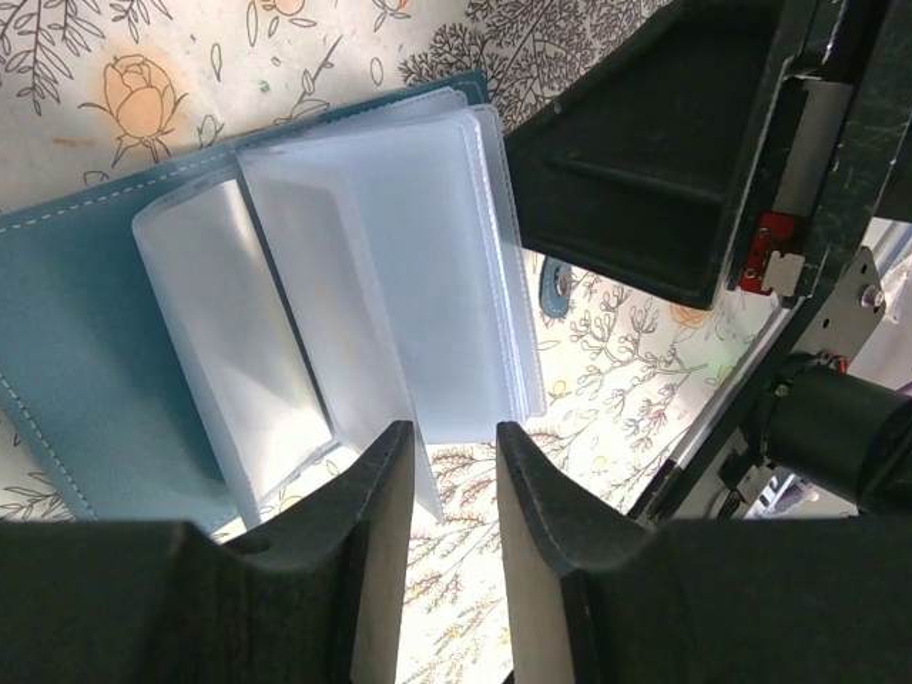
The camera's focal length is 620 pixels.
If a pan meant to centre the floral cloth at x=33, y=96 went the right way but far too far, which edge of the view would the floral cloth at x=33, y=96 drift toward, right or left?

Right

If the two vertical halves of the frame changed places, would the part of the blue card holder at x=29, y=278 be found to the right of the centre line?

Yes

